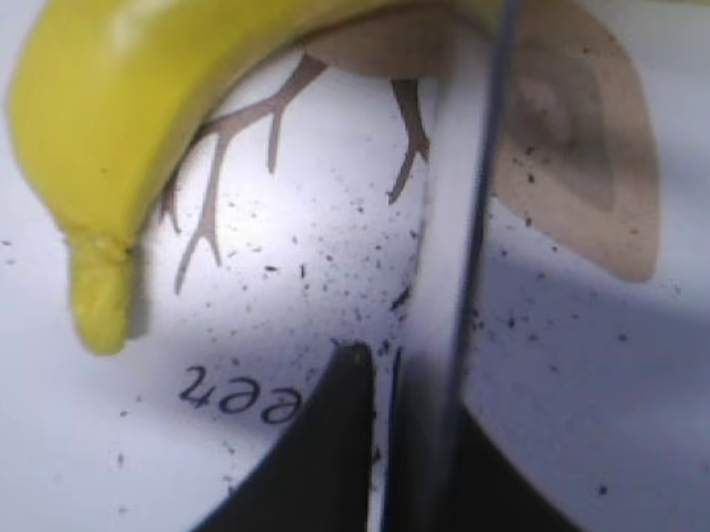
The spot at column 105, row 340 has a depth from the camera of 16 centimeters.
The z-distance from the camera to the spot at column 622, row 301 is 17 centimeters.
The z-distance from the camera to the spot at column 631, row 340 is 17 centimeters.
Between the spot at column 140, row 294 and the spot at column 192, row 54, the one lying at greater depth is the spot at column 140, row 294.
